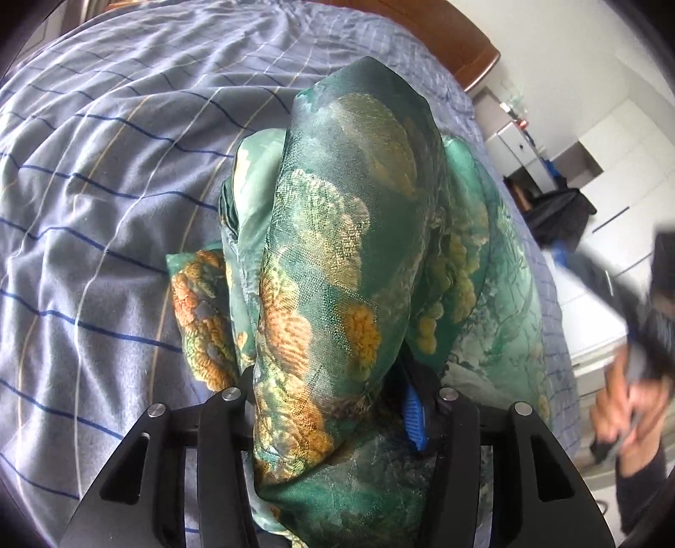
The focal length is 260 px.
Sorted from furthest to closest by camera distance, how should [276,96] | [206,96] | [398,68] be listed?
[398,68]
[276,96]
[206,96]

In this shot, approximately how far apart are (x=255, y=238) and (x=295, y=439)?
0.07m

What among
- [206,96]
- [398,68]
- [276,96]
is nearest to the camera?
[206,96]

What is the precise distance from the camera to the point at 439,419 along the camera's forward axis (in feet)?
0.22

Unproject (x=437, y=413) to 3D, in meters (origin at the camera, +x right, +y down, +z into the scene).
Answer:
(0.032, 0.042, 0.070)

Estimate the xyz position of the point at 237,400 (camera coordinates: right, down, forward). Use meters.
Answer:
(-0.032, 0.039, 0.075)

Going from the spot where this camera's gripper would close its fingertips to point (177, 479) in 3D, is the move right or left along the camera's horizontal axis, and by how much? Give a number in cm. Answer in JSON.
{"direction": "left", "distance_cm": 4.5}

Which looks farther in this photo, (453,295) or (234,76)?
(234,76)

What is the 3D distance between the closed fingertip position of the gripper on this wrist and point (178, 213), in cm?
12.7

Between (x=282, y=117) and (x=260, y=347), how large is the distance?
232 millimetres

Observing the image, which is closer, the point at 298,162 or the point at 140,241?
the point at 298,162

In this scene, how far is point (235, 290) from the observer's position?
4.27 inches

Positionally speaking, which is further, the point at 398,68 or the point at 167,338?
the point at 398,68

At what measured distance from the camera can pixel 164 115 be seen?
0.14 m

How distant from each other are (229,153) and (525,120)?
2.28m

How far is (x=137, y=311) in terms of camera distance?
106mm

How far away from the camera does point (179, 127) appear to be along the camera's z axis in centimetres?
15.1

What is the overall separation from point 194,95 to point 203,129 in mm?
40

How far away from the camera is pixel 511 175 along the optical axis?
61.48 inches

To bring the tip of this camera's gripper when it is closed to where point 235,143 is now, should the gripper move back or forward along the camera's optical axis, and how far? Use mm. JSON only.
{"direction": "forward", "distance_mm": 52}

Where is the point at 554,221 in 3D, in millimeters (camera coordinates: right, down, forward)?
(1671, -459, 1429)

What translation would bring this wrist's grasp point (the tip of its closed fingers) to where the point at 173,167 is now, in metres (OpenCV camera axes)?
(-0.115, -0.116, 0.015)

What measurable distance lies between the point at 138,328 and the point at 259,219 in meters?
0.09

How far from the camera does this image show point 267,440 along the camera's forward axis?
64mm

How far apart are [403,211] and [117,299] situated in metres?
0.14

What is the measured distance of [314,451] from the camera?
0.208 feet

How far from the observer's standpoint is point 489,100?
1306mm
